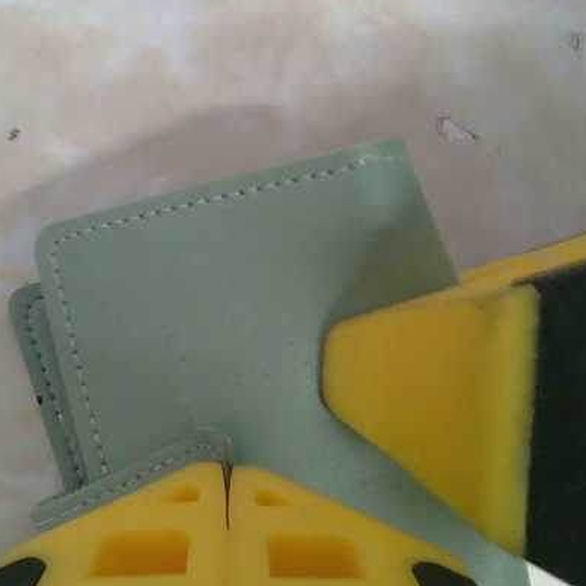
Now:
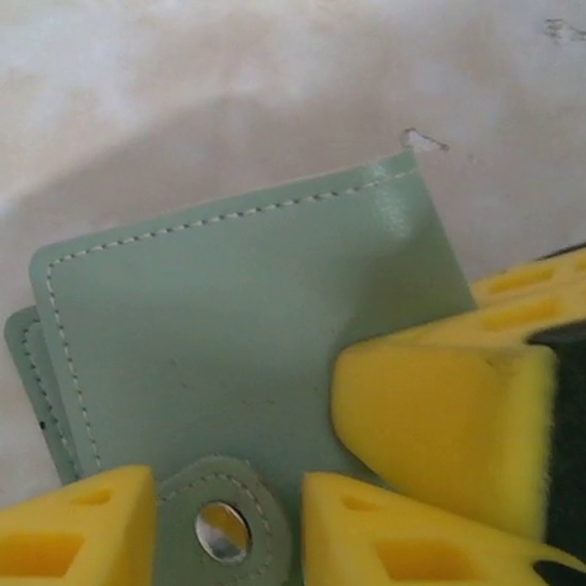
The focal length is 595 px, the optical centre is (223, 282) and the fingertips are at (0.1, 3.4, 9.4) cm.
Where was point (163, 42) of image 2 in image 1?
[226, 17]
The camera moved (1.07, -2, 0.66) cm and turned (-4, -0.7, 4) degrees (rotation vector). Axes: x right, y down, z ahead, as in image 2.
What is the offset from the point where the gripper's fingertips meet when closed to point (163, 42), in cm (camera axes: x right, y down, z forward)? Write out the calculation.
In image 1: (226, 17)
Lens distortion: small
Without the rotation = (226, 17) rotated by (4, 0.7, -4) degrees = (213, -34)
Shift in y = -34 - 42 = -76 px
Pixels from centre = -34 - 282 = -316 px
Depth = (focal length * move down - pixels from centre * move ahead) / shift = (595 * (-2) - (-316) * 0.66) / (-76) = (-1190 - (-208.56)) / (-76) = -981.44 / (-76) = 12.9 cm
Right of the camera = (x - centre x) * depth / focal length = (163 - 223) * 12.9 / 595 = -1.3 cm
Down from the camera = (y - centre y) * depth / focal length = (42 - 282) * 12.9 / 595 = -5.2 cm
Offset = (right, down, depth) - fingertips = (-1.3, -5.2, 12.9) - (0.1, 3.4, 9.4) = (-1.4, -8.6, 3.5) cm
Between the fingers? no
